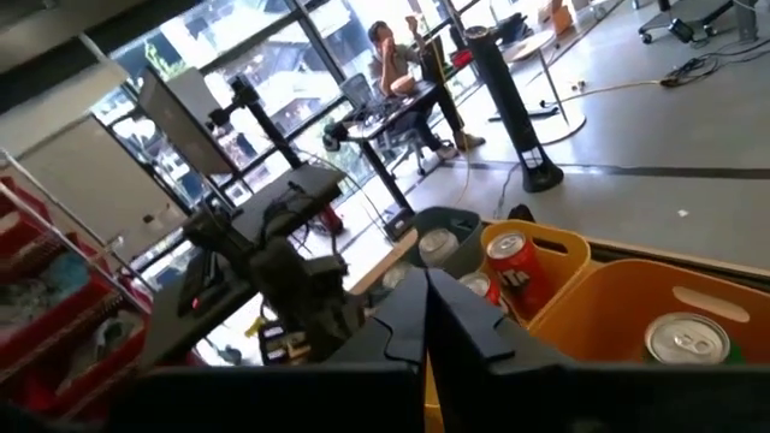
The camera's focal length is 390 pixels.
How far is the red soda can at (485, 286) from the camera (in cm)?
51.7
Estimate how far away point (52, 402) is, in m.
1.885
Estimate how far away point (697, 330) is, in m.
0.312
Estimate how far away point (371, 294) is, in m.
0.690
